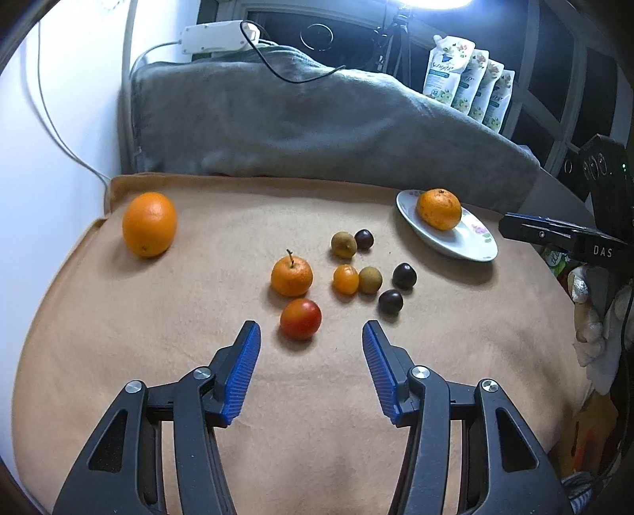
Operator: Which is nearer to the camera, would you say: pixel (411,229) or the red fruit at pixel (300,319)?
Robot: the red fruit at pixel (300,319)
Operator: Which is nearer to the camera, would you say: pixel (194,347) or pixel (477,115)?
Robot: pixel (194,347)
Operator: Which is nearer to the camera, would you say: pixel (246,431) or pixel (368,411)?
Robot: pixel (246,431)
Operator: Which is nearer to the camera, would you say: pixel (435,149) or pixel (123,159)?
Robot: pixel (123,159)
